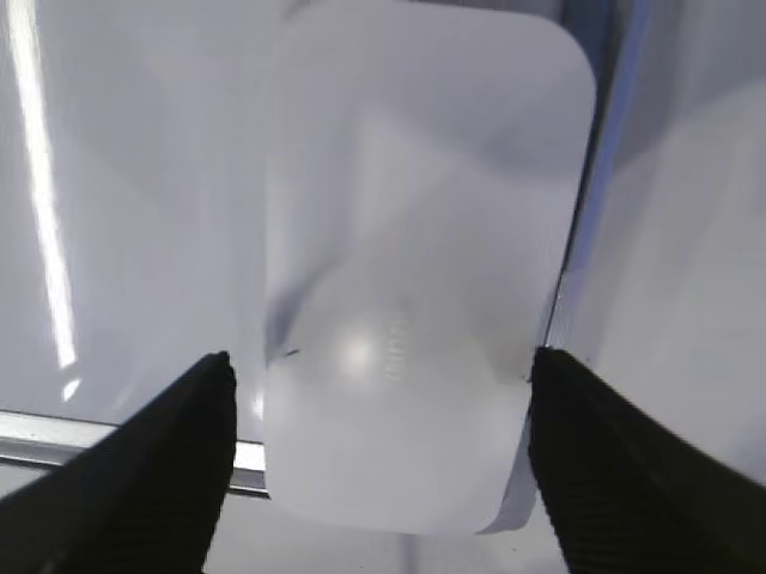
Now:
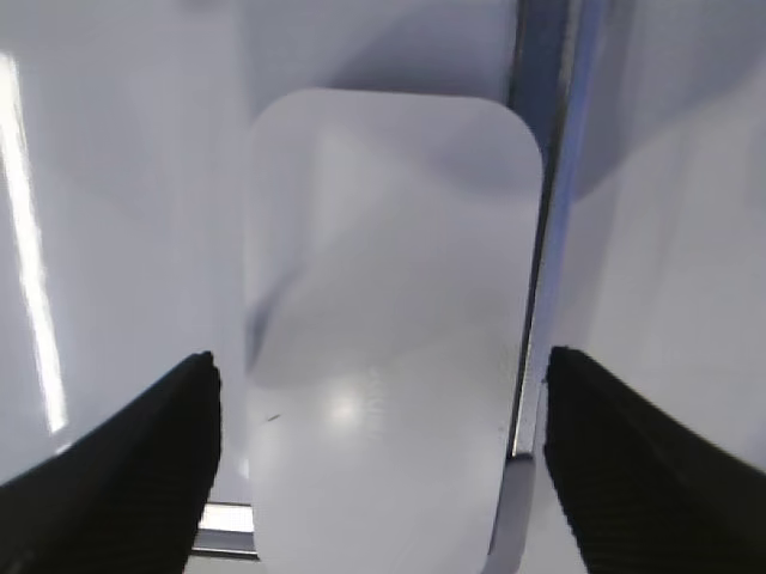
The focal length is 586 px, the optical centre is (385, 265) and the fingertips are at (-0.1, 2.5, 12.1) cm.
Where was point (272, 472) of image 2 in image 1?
[286, 424]
